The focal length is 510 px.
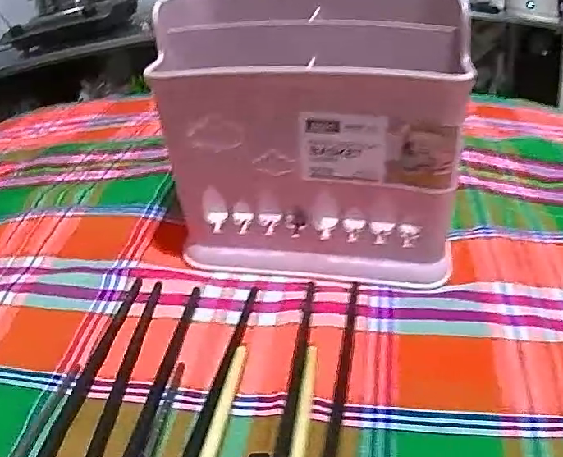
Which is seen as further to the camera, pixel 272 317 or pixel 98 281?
pixel 98 281

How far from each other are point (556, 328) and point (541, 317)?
1.0cm

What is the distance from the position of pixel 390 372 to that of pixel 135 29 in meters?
1.219

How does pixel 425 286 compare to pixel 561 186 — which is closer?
pixel 425 286

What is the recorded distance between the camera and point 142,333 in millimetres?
225

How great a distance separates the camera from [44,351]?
0.721 ft

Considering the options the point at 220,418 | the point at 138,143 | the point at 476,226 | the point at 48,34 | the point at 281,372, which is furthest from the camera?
the point at 48,34

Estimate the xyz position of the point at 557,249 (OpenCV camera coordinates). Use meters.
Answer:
(0.164, 0.003, 0.267)

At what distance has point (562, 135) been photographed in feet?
1.478

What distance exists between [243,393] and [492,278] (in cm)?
14.5

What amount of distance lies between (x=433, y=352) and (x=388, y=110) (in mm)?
103

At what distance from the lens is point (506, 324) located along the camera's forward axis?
0.220 m

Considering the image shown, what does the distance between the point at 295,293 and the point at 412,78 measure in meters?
0.117

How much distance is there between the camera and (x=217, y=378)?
20.0 cm

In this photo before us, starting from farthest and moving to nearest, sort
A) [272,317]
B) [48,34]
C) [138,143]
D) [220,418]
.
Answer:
[48,34] → [138,143] → [272,317] → [220,418]

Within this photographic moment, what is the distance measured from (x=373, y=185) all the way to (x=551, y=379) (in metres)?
0.116

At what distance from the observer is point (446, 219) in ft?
0.771

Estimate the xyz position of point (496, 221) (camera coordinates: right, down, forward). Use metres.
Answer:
(0.133, -0.010, 0.294)

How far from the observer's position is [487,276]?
0.823 feet

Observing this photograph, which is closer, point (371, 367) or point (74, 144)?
point (371, 367)

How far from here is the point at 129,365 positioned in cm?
20.8

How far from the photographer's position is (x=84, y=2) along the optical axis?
1.239 metres

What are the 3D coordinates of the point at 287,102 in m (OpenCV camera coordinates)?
(0.004, -0.054, 0.212)
